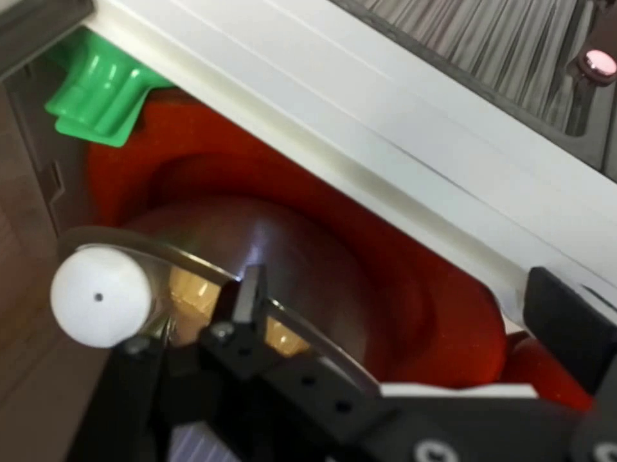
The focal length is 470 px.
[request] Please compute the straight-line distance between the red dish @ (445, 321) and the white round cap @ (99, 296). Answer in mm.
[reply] 164 millimetres
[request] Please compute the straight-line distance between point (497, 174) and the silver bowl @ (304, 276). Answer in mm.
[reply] 89 millimetres
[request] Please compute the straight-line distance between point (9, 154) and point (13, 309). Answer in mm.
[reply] 152 millimetres
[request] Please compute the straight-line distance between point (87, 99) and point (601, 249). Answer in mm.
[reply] 199 millimetres
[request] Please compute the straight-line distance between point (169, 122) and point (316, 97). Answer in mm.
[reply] 78 millimetres
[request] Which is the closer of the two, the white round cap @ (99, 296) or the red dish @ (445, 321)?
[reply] The white round cap
